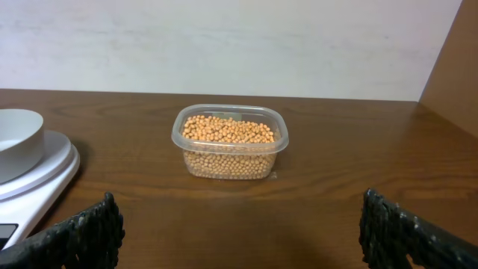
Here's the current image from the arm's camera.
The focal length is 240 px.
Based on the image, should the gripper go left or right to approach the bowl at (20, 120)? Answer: left
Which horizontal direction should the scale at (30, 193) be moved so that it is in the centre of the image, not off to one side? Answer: right
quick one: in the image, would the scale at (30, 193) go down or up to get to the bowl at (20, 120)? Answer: up
